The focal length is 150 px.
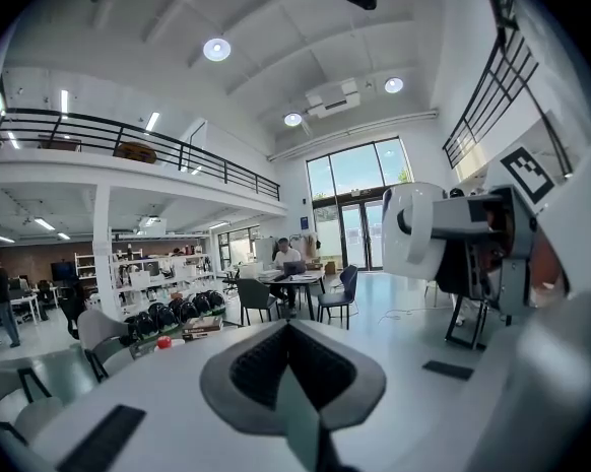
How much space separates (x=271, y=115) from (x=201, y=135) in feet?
8.38

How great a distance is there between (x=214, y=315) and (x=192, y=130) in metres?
5.58

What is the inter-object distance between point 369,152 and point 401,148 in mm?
1133

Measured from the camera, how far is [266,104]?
162.55 inches

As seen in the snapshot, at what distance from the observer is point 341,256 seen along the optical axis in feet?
17.13

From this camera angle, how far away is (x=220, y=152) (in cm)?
395.9

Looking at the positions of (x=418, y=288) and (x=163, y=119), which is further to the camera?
(x=163, y=119)

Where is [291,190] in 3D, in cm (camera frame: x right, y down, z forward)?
(-12.6, -177.8, 584.7)

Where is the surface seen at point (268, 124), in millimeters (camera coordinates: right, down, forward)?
(-963, -4300, 5134)

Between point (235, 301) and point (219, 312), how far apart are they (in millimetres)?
690

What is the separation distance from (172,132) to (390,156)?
7.44 meters

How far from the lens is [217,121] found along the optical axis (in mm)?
3669

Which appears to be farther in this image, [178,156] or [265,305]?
[178,156]

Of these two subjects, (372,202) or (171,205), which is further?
(372,202)

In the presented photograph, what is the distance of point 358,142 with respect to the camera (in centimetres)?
492.9

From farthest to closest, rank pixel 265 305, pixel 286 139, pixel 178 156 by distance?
pixel 286 139 → pixel 178 156 → pixel 265 305

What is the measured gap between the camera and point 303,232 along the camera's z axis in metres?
5.59

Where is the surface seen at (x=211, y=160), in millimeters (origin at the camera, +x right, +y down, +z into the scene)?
(-2117, -1965, 3420)

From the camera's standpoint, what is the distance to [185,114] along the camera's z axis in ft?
10.89

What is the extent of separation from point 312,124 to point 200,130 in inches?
153.63

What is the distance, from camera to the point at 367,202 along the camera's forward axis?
16.192ft

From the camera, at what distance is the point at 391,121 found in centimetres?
384.6

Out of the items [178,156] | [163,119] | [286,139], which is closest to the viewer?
[178,156]
